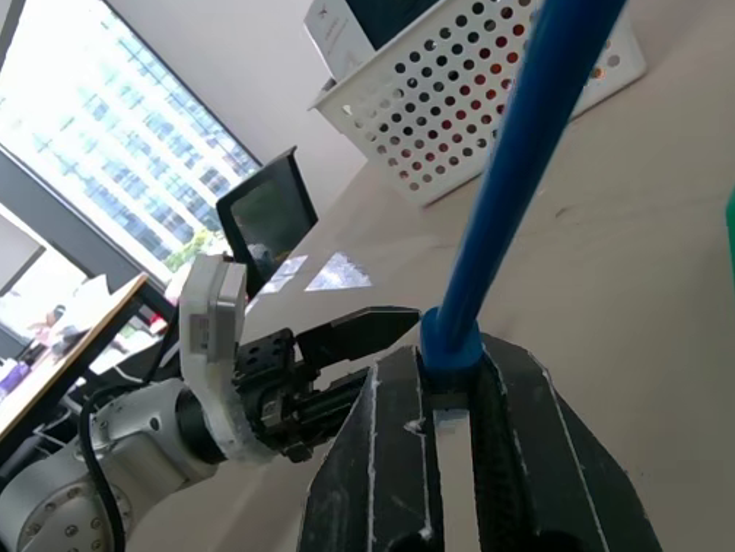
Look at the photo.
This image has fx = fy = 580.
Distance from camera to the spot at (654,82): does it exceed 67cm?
no

